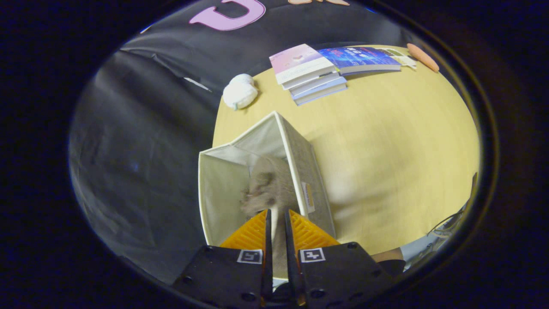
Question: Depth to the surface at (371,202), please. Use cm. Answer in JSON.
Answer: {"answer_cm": 23.2}

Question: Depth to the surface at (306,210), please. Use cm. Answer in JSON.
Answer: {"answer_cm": 14.0}

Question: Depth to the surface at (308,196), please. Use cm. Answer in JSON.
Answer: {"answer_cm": 16.5}

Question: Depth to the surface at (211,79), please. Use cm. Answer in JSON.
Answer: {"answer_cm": 66.4}

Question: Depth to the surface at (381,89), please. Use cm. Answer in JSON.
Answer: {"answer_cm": 27.2}

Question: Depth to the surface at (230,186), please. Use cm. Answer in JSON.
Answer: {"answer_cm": 30.3}

